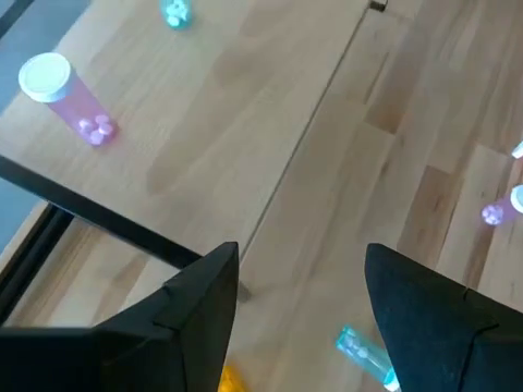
[request] From the tips of the fingers, how far forward along the approach axis is the pink bottle at (50, 82) in centimeters?
[reply] around 8.9 centimeters
[request] What's the lateral misalignment of the pink bottle at (50, 82) relative to the jaws in centimeters?
[reply] 12.5 centimeters to the left
